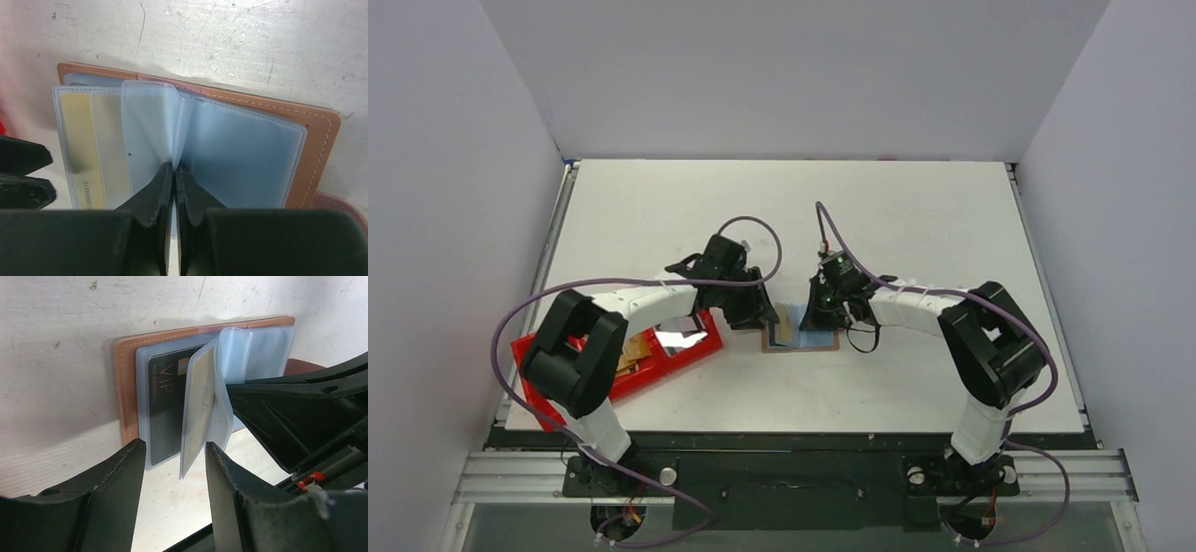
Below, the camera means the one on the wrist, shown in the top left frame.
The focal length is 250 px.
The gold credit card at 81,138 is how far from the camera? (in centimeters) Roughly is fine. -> 14 centimeters
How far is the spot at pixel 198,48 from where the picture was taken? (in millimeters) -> 119 millimeters
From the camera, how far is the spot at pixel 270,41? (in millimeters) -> 104 millimeters
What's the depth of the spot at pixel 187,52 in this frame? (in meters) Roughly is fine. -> 0.12 meters
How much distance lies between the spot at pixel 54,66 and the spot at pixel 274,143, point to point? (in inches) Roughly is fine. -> 6 inches
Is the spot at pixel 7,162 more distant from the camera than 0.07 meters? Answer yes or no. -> yes
